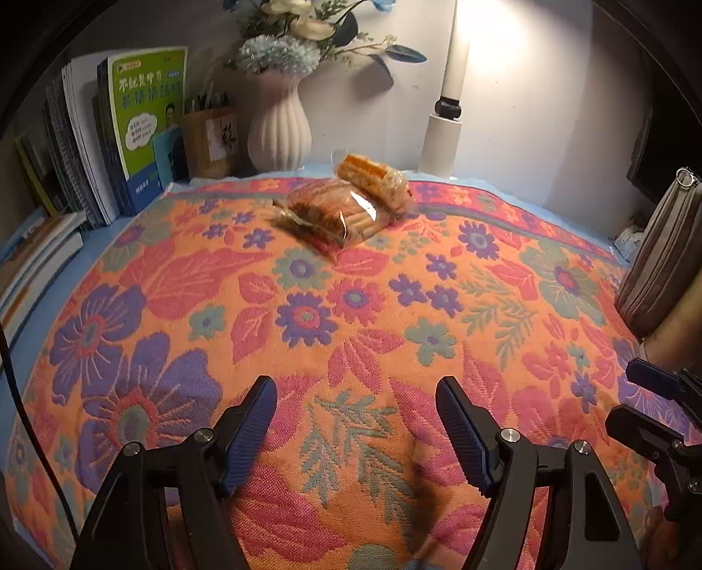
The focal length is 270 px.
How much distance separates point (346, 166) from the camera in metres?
0.245

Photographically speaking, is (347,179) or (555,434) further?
(347,179)

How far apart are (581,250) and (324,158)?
432 millimetres

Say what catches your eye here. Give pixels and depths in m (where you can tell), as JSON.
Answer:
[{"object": "pen holder", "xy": [210, 140], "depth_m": 0.303}, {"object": "white vase", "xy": [278, 131], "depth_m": 0.288}, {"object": "grey pouch", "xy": [662, 254]}, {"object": "rounder bread pack", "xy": [373, 177], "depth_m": 0.231}, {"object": "floral tablecloth", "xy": [351, 307], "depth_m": 0.181}, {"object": "lamp post", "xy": [447, 114], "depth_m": 0.271}]

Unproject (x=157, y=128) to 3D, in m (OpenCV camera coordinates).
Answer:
(-0.305, -0.283, 0.264)

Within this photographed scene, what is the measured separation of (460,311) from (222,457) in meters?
0.174

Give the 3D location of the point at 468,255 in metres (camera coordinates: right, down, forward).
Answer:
(0.109, -0.052, 0.236)

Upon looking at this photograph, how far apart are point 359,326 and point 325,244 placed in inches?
3.60

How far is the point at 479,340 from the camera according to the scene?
0.555 feet

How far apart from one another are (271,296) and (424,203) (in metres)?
0.196

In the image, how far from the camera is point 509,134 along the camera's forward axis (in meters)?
0.323

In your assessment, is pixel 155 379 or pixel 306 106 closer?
pixel 155 379

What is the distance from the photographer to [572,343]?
172mm

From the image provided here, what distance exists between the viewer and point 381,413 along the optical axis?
132 millimetres

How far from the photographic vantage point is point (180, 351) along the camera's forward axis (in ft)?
0.459

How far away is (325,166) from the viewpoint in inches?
15.73

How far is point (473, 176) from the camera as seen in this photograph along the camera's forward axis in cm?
39.2

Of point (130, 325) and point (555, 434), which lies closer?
point (555, 434)
